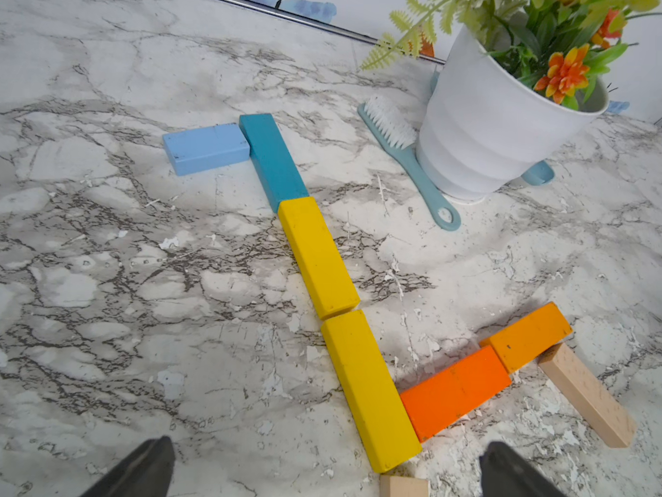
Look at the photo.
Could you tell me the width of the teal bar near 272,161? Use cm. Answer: about 3.2 centimetres
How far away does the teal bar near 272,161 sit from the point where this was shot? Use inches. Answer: about 10.5 inches
